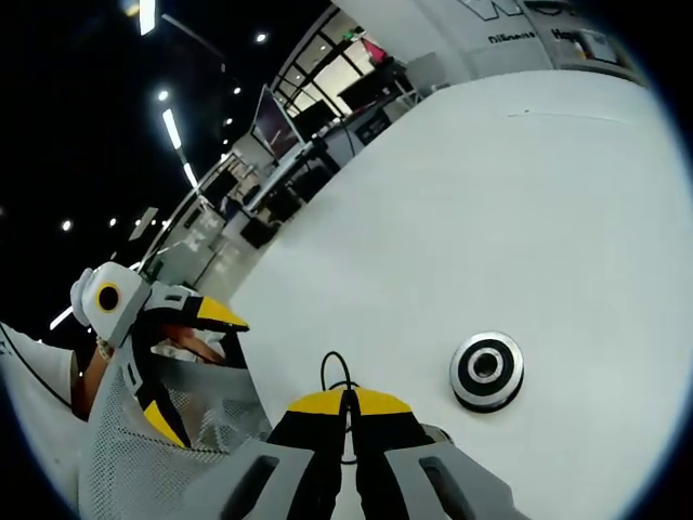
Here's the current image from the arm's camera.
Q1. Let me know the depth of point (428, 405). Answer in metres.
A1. 0.118 metres, roughly.

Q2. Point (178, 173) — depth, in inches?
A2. I'd estimate 131.6 inches.

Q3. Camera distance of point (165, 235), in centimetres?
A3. Depth: 388.3 centimetres.

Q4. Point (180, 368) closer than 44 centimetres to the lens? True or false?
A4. True.

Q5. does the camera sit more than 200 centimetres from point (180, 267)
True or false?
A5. True.

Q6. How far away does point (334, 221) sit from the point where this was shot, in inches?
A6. Looks like 15.1 inches.

